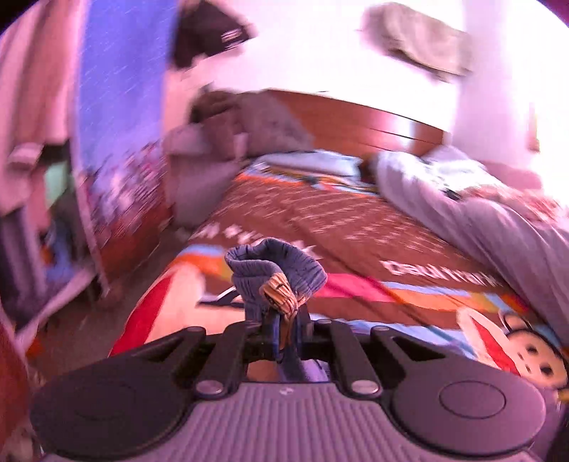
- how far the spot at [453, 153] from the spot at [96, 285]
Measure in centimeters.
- approximately 211 centimetres
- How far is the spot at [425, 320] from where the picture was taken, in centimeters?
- approximately 42 centimetres
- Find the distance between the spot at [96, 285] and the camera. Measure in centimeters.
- approximately 78 centimetres
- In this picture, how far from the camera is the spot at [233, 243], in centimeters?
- approximately 54 centimetres
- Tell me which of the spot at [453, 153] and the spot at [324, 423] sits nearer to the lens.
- the spot at [324, 423]
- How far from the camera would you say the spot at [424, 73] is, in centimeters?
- approximately 159 centimetres
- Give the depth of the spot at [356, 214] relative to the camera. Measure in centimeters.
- approximately 97 centimetres
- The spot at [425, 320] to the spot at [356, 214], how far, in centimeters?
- approximately 60 centimetres
